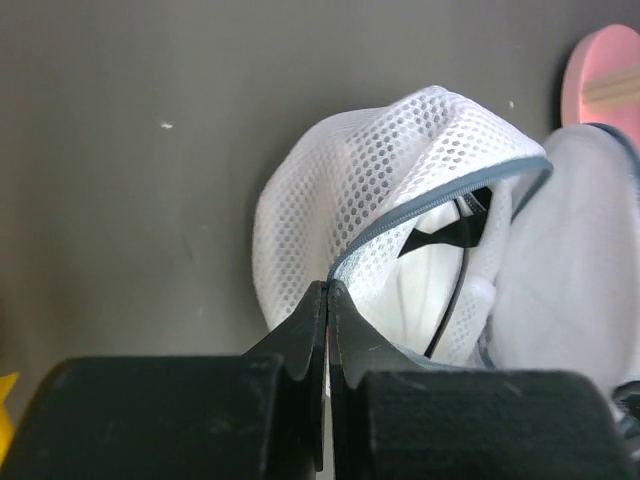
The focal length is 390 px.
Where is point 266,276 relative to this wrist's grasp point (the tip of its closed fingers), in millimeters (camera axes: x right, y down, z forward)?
(-28, -3, 29)

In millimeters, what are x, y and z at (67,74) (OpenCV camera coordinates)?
(-112, -72, 167)

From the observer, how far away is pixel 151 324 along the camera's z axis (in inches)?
7.33

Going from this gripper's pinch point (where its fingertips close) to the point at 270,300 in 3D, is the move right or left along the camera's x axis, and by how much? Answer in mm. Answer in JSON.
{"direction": "left", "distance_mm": 26}

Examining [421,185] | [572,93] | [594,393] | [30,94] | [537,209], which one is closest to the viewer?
[594,393]

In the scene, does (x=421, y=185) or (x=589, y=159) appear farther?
(x=589, y=159)

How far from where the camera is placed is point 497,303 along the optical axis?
0.657ft

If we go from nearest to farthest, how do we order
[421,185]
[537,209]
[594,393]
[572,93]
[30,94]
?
1. [594,393]
2. [421,185]
3. [30,94]
4. [537,209]
5. [572,93]

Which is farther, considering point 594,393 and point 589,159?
point 589,159

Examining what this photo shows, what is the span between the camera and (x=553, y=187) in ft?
0.601

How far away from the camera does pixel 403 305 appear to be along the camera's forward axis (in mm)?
190

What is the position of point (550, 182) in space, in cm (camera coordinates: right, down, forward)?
(10.7, -2.8, 18.5)

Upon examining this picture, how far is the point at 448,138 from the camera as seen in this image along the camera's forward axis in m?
0.145

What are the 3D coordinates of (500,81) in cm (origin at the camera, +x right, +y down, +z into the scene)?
(14.2, -12.9, 31.3)

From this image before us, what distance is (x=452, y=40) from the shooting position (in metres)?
0.286

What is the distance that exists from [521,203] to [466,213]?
2.7 centimetres

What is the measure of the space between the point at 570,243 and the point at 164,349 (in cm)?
19.6

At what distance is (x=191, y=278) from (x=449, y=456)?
183 millimetres

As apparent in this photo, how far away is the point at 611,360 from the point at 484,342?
6.2 cm

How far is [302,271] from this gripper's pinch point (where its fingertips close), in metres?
0.025

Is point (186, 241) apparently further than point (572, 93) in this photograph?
No

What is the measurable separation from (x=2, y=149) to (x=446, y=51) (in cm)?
27.3

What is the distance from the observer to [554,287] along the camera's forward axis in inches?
7.01

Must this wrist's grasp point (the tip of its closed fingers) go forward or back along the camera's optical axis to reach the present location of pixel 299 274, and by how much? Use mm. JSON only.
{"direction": "forward", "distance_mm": 23}

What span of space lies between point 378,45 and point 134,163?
0.553ft

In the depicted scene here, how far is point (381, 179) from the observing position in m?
0.148

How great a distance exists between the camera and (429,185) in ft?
0.456
